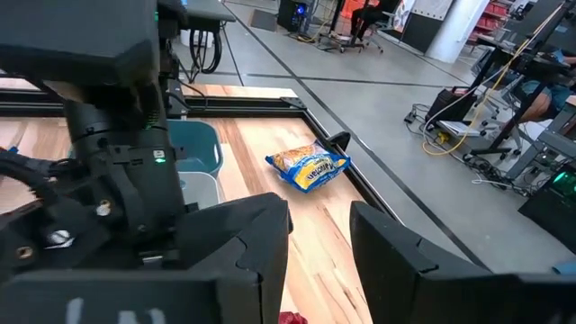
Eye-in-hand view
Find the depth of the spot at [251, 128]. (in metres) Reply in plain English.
The spot at [251, 128] appears at a camera distance of 0.708 m.
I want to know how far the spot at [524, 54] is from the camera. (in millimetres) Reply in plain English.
The z-distance from the camera to the spot at [524, 54] is 2434 mm.
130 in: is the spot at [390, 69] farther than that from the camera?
Yep
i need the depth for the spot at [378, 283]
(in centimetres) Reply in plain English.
The spot at [378, 283] appears at a camera distance of 8.1 cm.
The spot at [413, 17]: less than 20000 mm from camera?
Yep
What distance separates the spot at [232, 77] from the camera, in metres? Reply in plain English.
Measured from the camera, the spot at [232, 77] is 3.337 m away.
